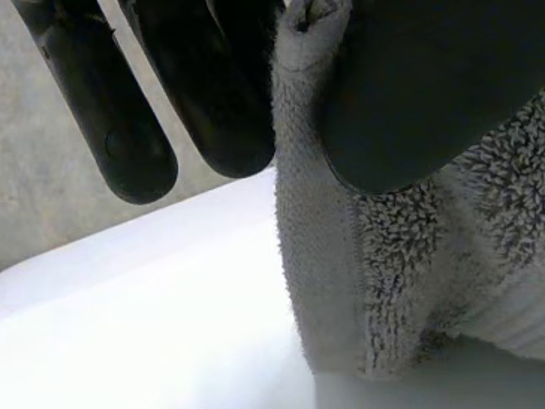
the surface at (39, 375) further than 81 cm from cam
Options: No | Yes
No
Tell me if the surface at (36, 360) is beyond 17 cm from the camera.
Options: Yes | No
Yes
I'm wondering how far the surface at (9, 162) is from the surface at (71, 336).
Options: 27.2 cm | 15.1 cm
27.2 cm
